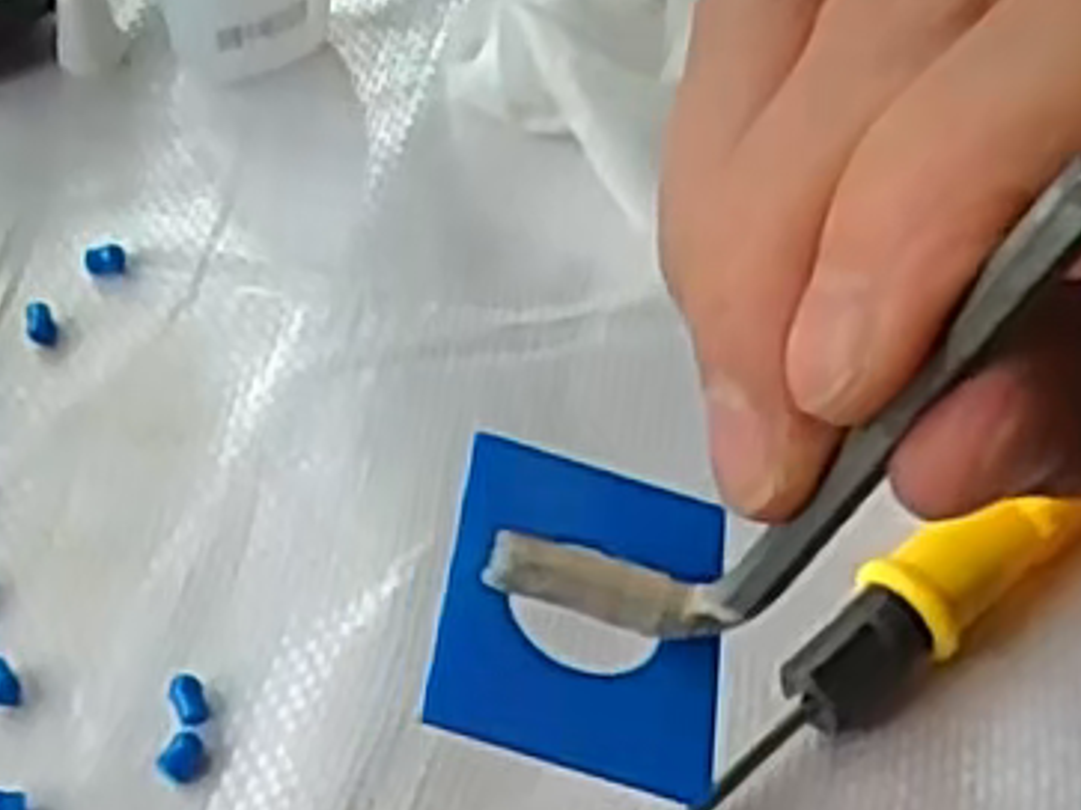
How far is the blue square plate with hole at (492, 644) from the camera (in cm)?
19.6
